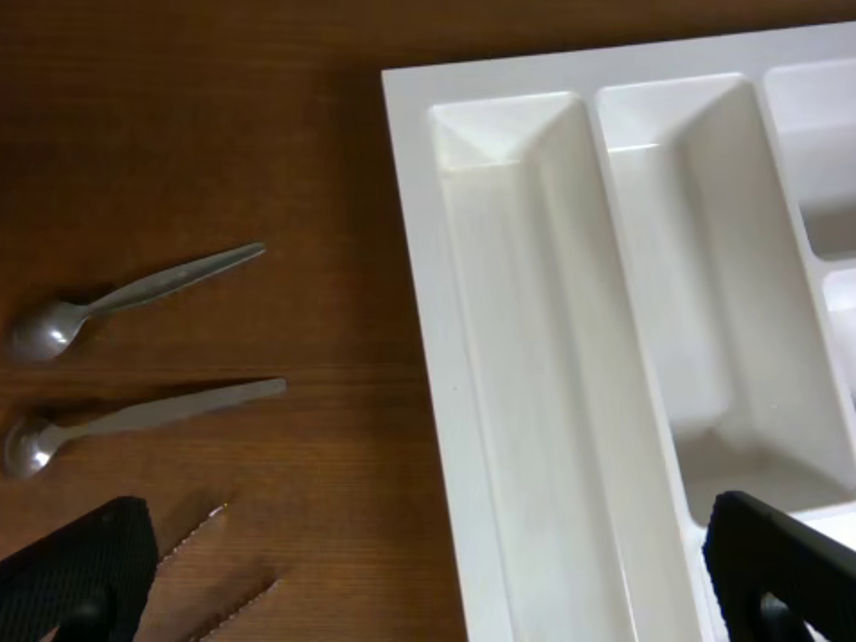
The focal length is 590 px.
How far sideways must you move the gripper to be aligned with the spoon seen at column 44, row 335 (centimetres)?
left 18.4
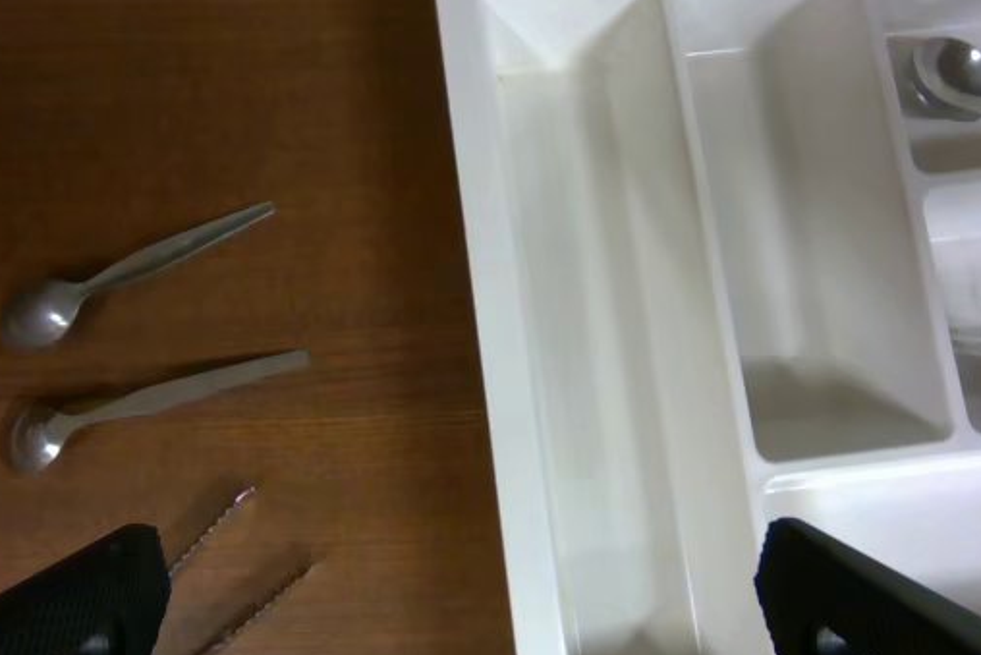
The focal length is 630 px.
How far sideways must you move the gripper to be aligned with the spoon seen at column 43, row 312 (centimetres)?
left 18.3
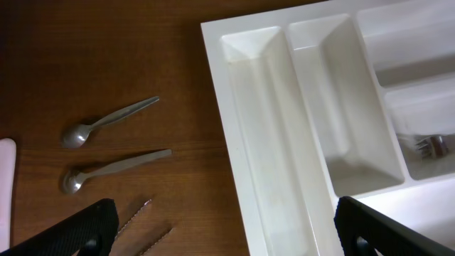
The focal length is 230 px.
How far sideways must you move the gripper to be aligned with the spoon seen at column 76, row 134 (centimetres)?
left 18.2
